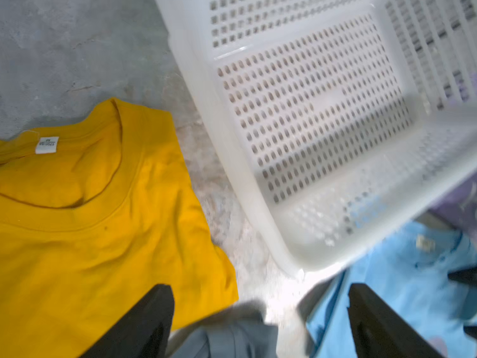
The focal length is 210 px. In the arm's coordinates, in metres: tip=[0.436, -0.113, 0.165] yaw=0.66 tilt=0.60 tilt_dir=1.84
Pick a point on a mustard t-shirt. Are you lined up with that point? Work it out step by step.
Mustard t-shirt: pixel (82, 223)
Where the gripper would land if lowered straight down: (226, 227)
Gap right in the image ≈ -0.136 m
Gap up in the image ≈ 0.013 m
Image right, in the arm's axes = (cos(yaw), sin(yaw)) = (cos(0.66), sin(0.66)) = (0.790, 0.613)
Image up, in the arm's axes = (-sin(yaw), cos(yaw)) = (-0.613, 0.790)
Move = gap right · image right + gap up · image up = -0.136 · (0.790, 0.613) + 0.013 · (-0.613, 0.790) = (-0.115, -0.073) m
Target = tip + move = (0.436, -0.113) + (-0.115, -0.073) = (0.321, -0.186) m
Distance to move = √((-0.115)² + (-0.073)²) = 0.136 m
Lined up (within 0.02 m)? 0.136 ≥ 0.02, so no
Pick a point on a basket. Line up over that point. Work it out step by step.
Basket: pixel (355, 84)
Where the gripper would land if lowered straight down: (226, 227)
Gap right in the image ≈ 0.176 m
Gap up in the image ≈ 0.178 m
Image right, in the arm's axes = (cos(yaw), sin(yaw)) = (cos(0.66), sin(0.66)) = (0.790, 0.613)
Image up, in the arm's axes = (-sin(yaw), cos(yaw)) = (-0.613, 0.790)
Move = gap right · image right + gap up · image up = 0.176 · (0.790, 0.613) + 0.178 · (-0.613, 0.790) = (0.030, 0.249) m
Target = tip + move = (0.436, -0.113) + (0.030, 0.249) = (0.466, 0.136) m
Distance to move = √(0.030² + 0.249²) = 0.251 m
Already lined up (within 0.02 m)? 0.251 ≥ 0.02, so no
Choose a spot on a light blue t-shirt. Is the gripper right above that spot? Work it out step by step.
Light blue t-shirt: pixel (404, 269)
Where the gripper would land if lowered straight down: (226, 227)
Gap right in the image ≈ 0.255 m
Gap up in the image ≈ -0.068 m
Image right, in the arm's axes = (cos(yaw), sin(yaw)) = (cos(0.66), sin(0.66)) = (0.790, 0.613)
Image up, in the arm's axes = (-sin(yaw), cos(yaw)) = (-0.613, 0.790)
Move = gap right · image right + gap up · image up = 0.255 · (0.790, 0.613) + (-0.068) · (-0.613, 0.790) = (0.243, 0.103) m
Target = tip + move = (0.436, -0.113) + (0.243, 0.103) = (0.679, -0.010) m
Distance to move = √(0.243² + 0.103²) = 0.264 m
Lined up (within 0.02 m)? 0.264 ≥ 0.02, so no
